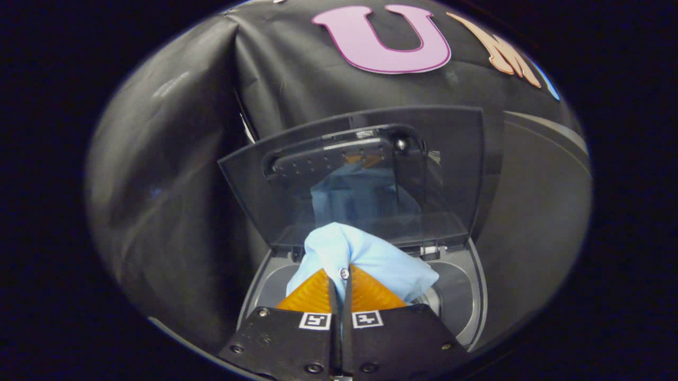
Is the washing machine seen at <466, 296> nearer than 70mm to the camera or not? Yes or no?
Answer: no
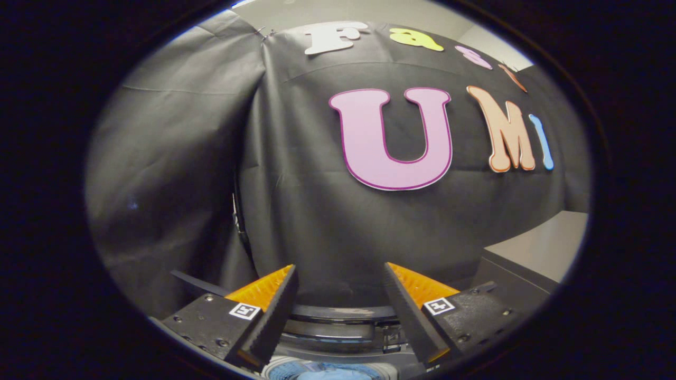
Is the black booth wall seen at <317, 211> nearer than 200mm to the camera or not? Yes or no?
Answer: no
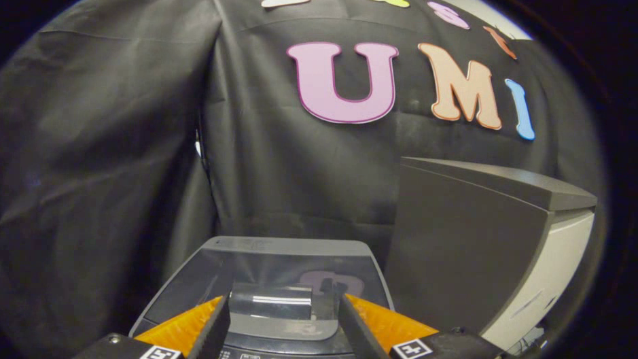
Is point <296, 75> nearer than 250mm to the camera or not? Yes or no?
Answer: no
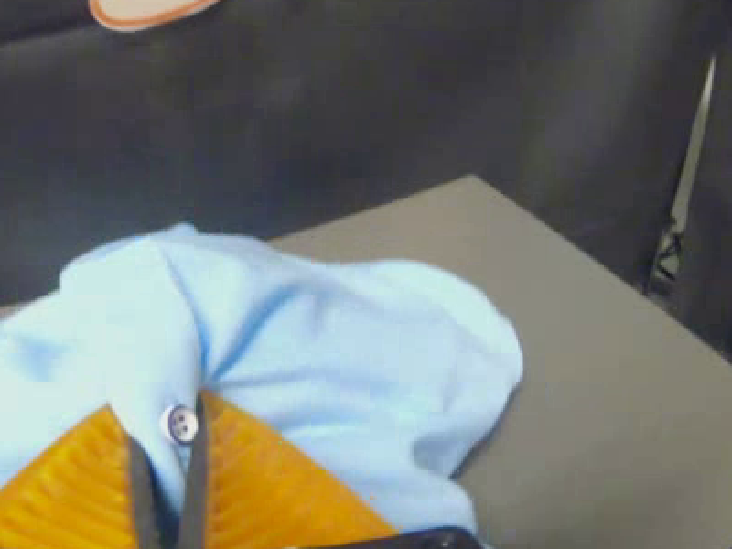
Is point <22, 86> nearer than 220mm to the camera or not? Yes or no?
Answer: no
